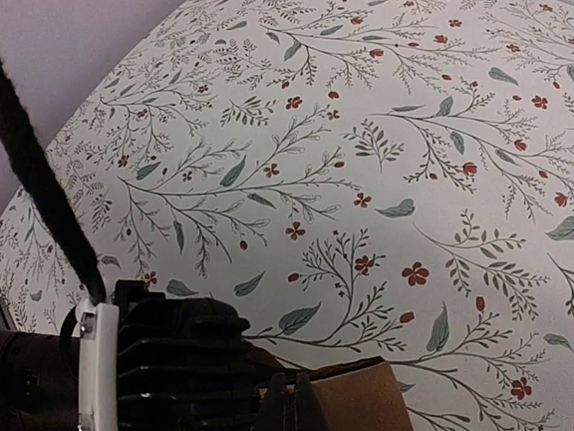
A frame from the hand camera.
Input: Can you measure the surface at (462, 47) to the surface at (429, 344) (centimetres)? Digits only.
Output: 28.8
Input: How far back from the lens is the surface at (314, 24) (centimetres)? Digits only.
Output: 37.5
Input: Using depth, how far is the surface at (54, 410) from the surface at (106, 61) (centimetres)? Digits only.
Output: 61.2
Input: Which of the surface at (462, 47) and the surface at (106, 61) is at the greater distance from the camera?
Output: surface at (106, 61)
Input: Looking at this photo, is the surface at (531, 338) or the surface at (54, 410) farther from where the picture was taken?
Output: surface at (531, 338)
Input: I want to know how far the surface at (466, 333) is from the camera. Use centimetres. Digits only.
Output: 18.3
Input: i need the depth for the surface at (429, 344)
Use centimetres. Digits only.
Output: 18.8
Input: Roughly how far is the surface at (466, 333) from the surface at (531, 338) in the actual scene (centimetres)? Digits only.
Output: 4.5
